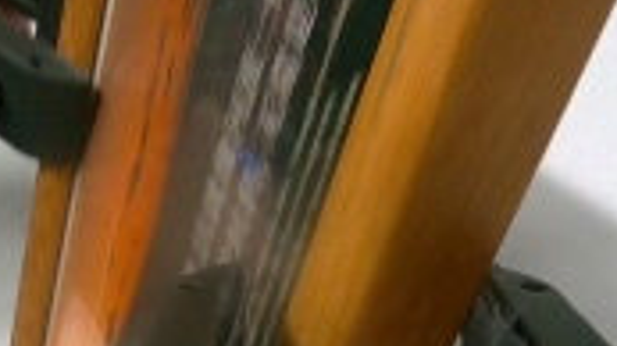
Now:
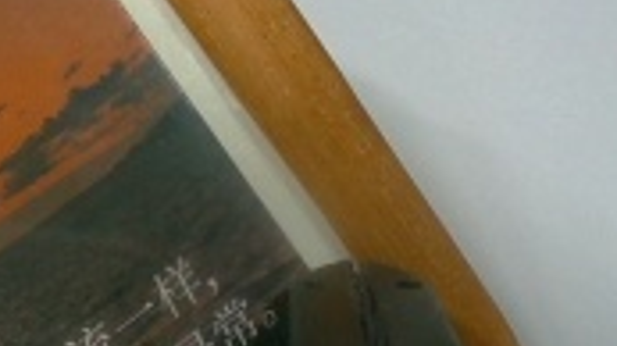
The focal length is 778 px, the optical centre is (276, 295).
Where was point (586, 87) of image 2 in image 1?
out of view
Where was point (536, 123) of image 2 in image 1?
out of view
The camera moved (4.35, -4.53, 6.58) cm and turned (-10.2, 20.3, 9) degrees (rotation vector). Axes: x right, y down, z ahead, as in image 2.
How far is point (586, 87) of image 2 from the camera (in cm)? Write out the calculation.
Same point in image 1: out of view, so can't triangulate
Estimated depth ≈ 16.6 cm
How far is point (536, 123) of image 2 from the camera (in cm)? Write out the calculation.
Same point in image 1: out of view, so can't triangulate
Estimated depth ≈ 16.2 cm
